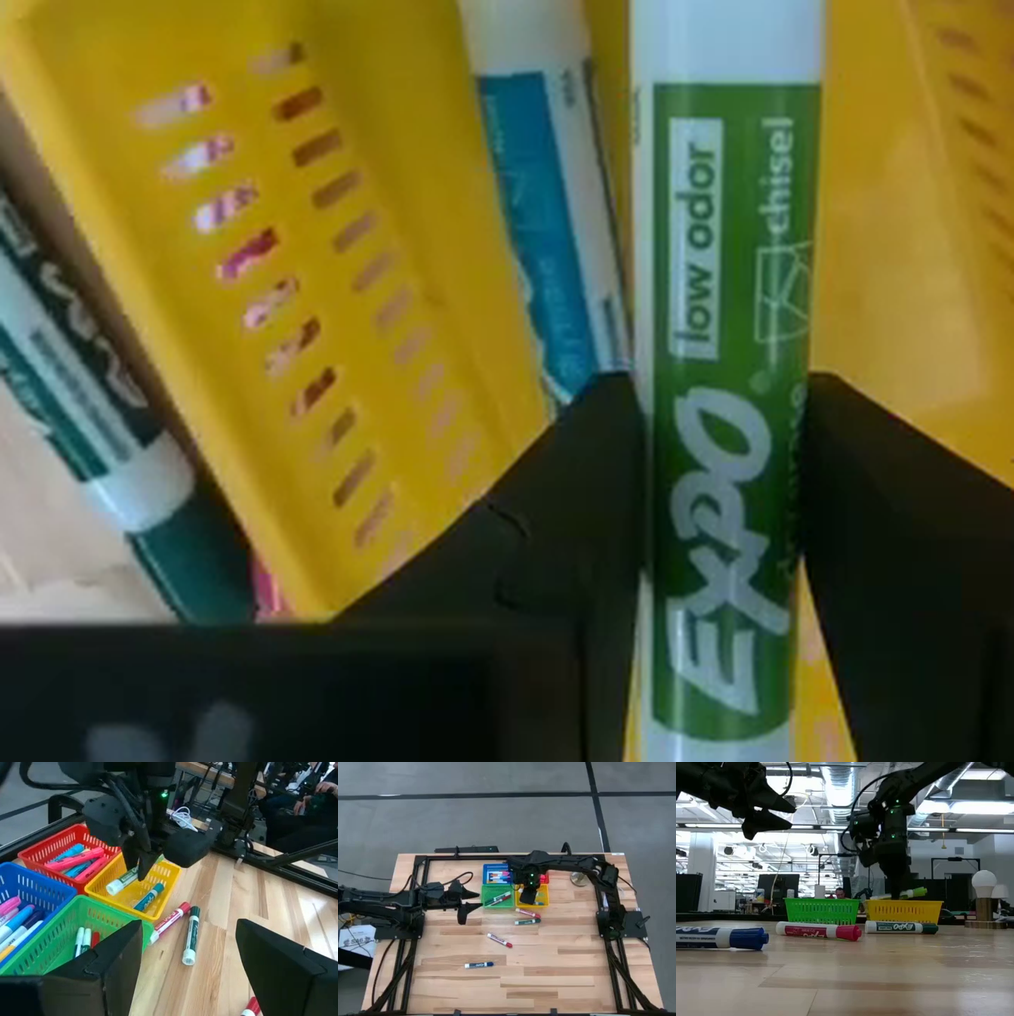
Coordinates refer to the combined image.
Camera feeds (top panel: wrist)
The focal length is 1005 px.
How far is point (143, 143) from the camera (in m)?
0.119
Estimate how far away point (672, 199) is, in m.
0.087
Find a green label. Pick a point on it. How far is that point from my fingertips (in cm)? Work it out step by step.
Where the fingertips would meet: at (717, 404), depth ≈ 10.9 cm
Green label: at (728, 201), depth ≈ 8.6 cm
Forward = object depth - fingertip depth = 8.6 - 10.9 = -2.3 cm
Right of the fingertips ≈ -0.1 cm
Down from the fingertips ≈ -2.1 cm
Total distance = sqrt(forward^2 + right^2 + down^2) = sqrt((-2.3)^2 + (-0.1)^2 + (-2.1)^2) = 3.1 cm
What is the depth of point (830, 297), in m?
0.166
